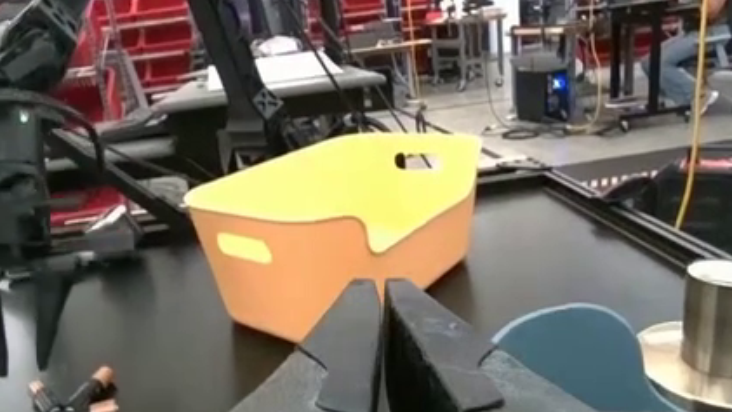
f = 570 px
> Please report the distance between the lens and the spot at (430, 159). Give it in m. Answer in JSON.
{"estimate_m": 0.64}
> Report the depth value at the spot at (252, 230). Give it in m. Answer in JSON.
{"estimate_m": 0.43}
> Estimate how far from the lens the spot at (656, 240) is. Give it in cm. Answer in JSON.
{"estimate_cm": 60}
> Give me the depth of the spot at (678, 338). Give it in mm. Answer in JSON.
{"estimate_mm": 404}
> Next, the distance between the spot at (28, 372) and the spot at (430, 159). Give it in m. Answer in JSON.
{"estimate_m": 0.45}
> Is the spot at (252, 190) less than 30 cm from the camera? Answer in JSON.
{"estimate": false}
